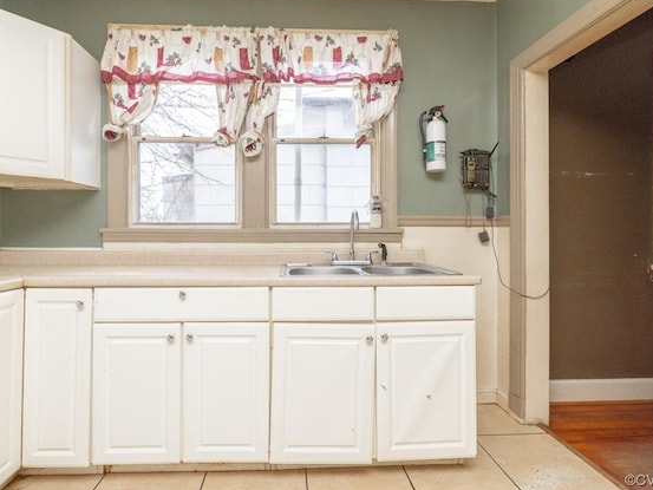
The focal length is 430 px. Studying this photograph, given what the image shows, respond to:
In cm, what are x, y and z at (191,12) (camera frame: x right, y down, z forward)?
(-78, -134, 249)

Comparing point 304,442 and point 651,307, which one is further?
point 651,307

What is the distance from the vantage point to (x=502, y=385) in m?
2.62

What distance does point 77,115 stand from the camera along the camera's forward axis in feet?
7.22

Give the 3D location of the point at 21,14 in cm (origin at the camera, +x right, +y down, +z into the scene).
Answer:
(-173, -131, 244)

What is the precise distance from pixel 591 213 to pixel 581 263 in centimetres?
32

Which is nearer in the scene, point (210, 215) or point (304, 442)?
point (304, 442)

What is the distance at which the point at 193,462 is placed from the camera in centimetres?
183

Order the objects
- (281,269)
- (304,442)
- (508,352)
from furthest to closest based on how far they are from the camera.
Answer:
(508,352), (281,269), (304,442)

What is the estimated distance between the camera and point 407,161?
2.61 meters

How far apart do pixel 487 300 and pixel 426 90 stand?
4.34 ft

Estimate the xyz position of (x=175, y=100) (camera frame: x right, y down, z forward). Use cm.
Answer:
(-89, -84, 253)

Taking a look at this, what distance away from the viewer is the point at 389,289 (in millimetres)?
1854

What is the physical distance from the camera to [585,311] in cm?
271

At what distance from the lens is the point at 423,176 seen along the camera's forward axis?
262 centimetres

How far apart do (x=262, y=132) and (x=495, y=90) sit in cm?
143

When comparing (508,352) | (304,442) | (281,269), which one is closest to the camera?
(304,442)

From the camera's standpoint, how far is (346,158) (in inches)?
103

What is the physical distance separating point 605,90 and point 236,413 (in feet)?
9.20

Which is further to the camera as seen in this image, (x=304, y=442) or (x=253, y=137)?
(x=253, y=137)

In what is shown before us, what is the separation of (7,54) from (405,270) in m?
2.12

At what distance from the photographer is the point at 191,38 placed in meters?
2.42

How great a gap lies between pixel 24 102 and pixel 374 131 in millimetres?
1793
